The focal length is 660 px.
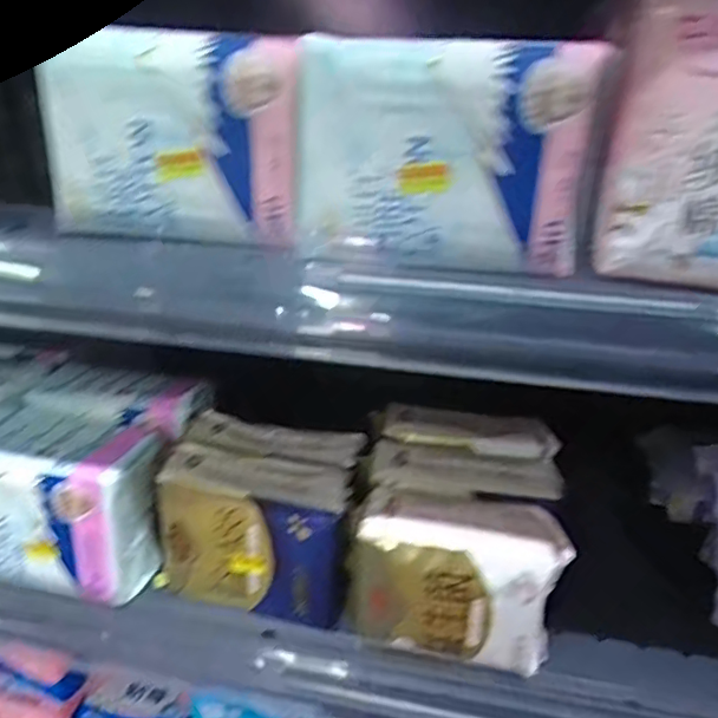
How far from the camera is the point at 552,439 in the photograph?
0.441 m

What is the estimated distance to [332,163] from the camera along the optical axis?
0.274 m

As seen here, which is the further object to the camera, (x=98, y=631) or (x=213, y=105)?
(x=98, y=631)

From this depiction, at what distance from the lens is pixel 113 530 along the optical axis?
39.9 cm

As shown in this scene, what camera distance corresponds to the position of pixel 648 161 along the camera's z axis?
25.9 centimetres

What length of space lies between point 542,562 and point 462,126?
22.3 centimetres

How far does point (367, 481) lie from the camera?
39.8 centimetres

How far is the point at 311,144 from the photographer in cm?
27.4

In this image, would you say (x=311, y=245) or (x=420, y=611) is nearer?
(x=311, y=245)

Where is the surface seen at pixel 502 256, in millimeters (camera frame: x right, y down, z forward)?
(61, -43, 277)

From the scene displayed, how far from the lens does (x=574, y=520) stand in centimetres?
53.8

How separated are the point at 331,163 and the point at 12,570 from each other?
333 mm

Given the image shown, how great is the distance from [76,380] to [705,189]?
0.428 meters

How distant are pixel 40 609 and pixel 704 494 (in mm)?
477

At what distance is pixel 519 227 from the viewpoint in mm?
271

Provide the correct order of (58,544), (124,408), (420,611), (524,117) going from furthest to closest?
1. (124,408)
2. (58,544)
3. (420,611)
4. (524,117)

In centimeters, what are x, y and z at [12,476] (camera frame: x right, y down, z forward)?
(-20.6, 7.0, 38.9)

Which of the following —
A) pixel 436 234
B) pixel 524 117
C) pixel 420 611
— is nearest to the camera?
pixel 524 117

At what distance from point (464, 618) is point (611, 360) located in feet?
0.560

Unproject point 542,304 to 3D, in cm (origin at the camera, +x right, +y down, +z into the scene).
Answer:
(7.8, -2.3, 27.9)

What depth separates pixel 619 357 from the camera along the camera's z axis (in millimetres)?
277

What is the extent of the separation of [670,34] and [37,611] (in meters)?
0.477

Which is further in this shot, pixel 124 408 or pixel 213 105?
pixel 124 408
